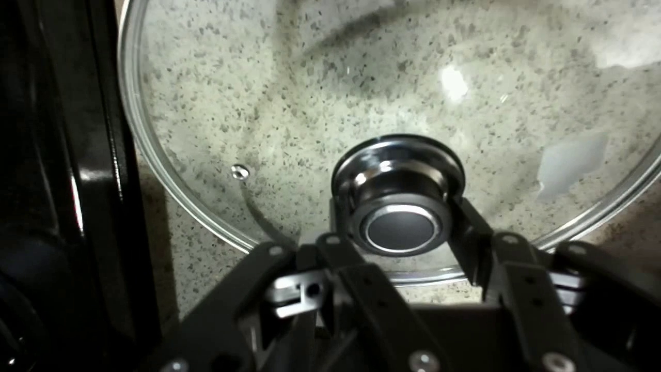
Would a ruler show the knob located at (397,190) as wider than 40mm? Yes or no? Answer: Yes.
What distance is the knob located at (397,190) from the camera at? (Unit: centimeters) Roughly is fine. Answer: That's 15cm.
